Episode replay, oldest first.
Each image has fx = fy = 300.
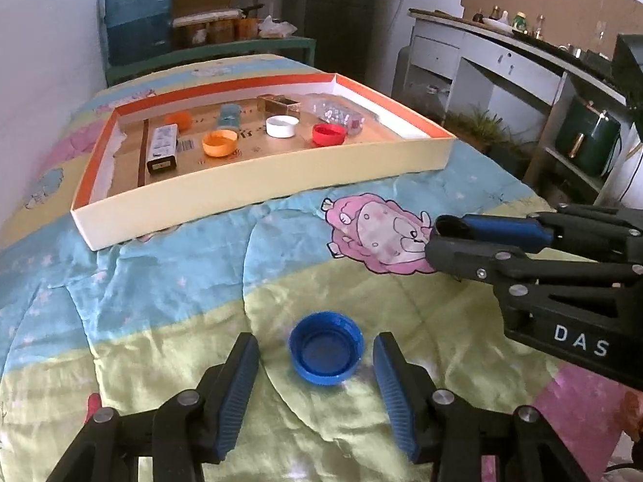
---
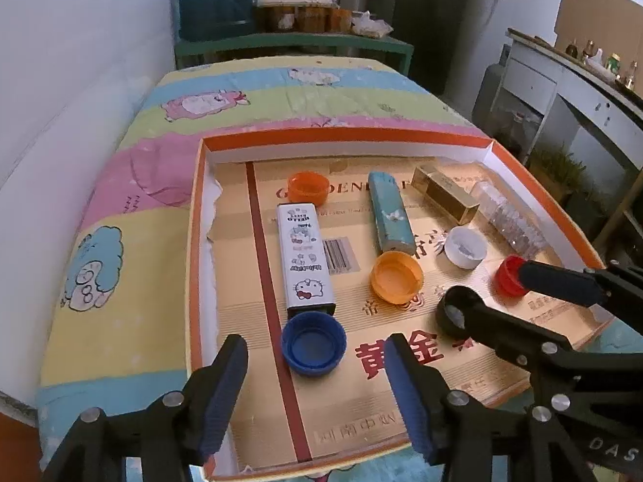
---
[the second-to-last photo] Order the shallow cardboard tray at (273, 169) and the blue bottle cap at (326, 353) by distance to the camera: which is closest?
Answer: I'd say the blue bottle cap.
